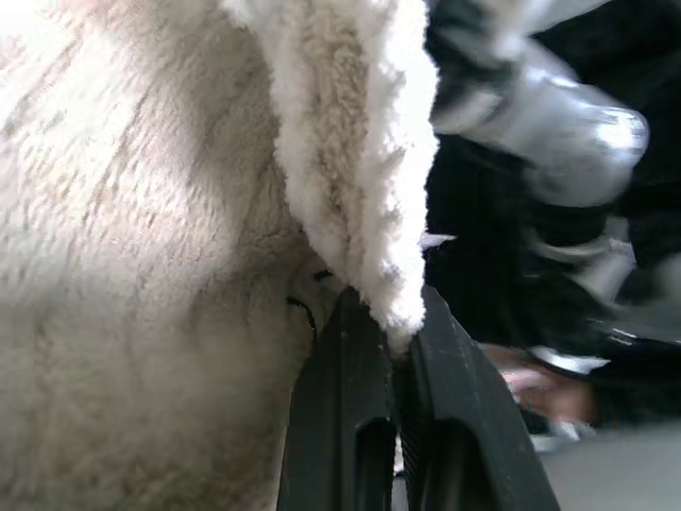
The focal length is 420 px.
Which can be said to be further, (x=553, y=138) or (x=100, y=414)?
(x=553, y=138)

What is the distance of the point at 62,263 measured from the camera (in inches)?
2.79

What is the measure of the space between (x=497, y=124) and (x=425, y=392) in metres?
0.217

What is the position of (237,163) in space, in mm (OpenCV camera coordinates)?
(-22, -20, 89)

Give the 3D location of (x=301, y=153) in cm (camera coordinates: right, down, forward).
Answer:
(-0.7, -1.8, 7.2)

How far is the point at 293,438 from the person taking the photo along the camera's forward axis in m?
0.060

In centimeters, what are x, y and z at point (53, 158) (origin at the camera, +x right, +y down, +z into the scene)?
(-5.1, -1.8, 7.3)

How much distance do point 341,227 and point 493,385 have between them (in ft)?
0.119

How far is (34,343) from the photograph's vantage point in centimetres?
6.9

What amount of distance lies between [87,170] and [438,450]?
0.248 feet

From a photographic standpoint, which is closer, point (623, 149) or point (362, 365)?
point (362, 365)

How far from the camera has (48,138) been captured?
0.073m

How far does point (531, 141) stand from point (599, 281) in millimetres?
112

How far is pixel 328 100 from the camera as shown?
0.066m

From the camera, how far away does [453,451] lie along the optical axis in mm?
61

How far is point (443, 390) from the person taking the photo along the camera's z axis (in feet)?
0.210

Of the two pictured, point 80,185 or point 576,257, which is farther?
point 576,257

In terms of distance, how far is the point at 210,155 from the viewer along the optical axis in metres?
0.086

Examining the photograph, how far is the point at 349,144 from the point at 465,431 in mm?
47

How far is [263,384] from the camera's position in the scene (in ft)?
0.263

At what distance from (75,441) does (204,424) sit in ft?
0.066
